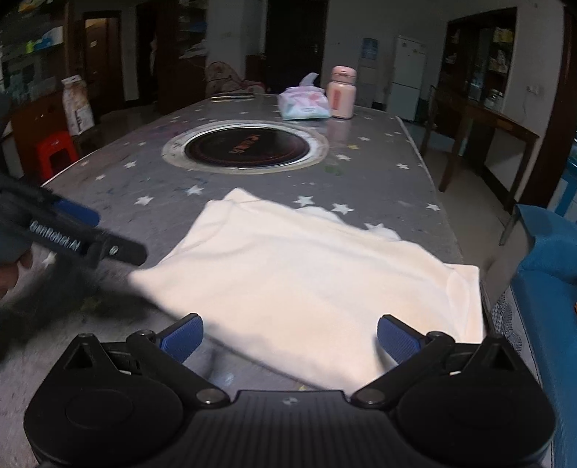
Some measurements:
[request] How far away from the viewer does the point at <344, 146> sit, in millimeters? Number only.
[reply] 512
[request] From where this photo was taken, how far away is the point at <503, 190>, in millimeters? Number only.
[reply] 1946
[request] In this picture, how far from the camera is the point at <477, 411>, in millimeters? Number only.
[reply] 39
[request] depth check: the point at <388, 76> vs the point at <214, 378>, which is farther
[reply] point at <388, 76>
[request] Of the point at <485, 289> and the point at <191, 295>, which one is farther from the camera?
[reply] point at <485, 289>
